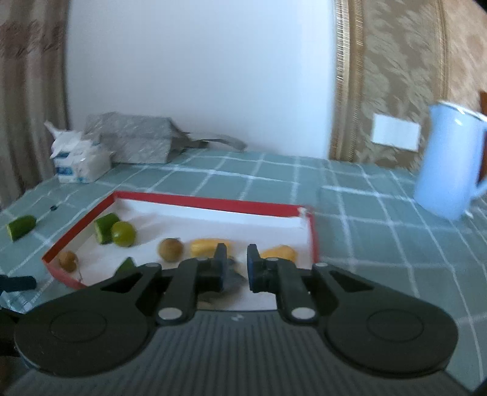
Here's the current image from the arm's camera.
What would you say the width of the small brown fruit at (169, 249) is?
3.0 cm
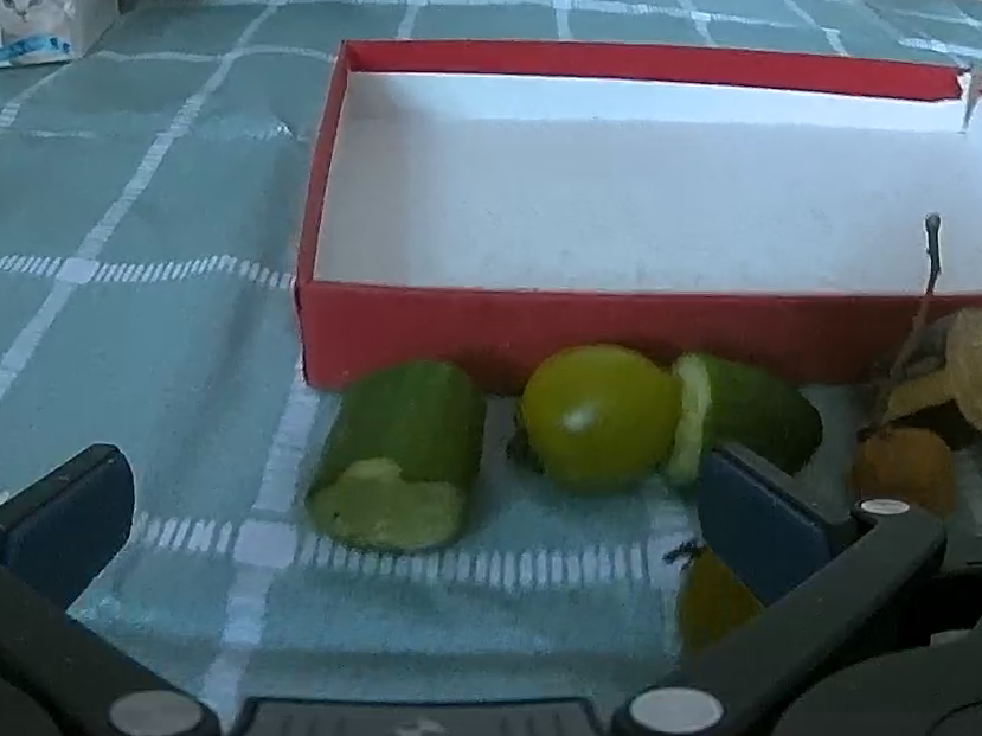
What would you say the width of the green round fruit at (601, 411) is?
3.6 cm
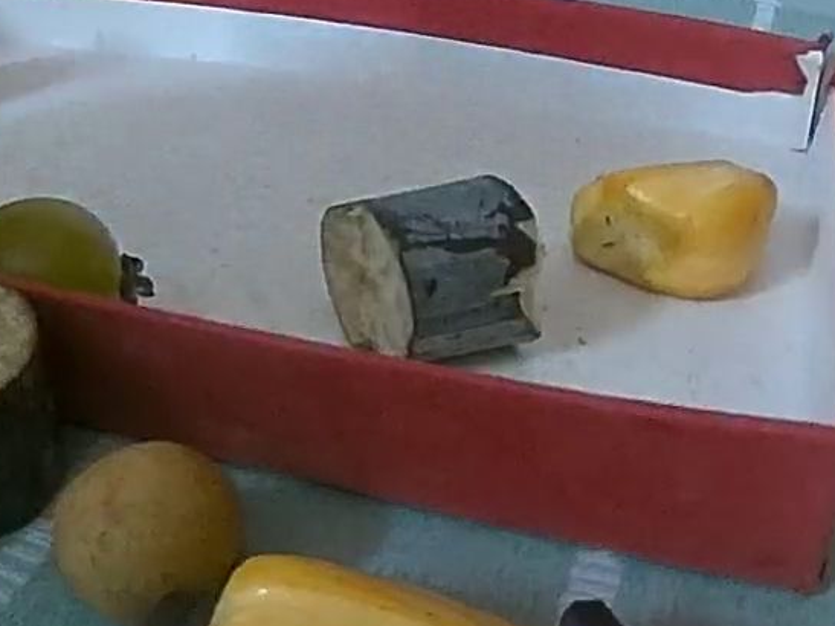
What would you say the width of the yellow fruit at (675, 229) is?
3.0 cm
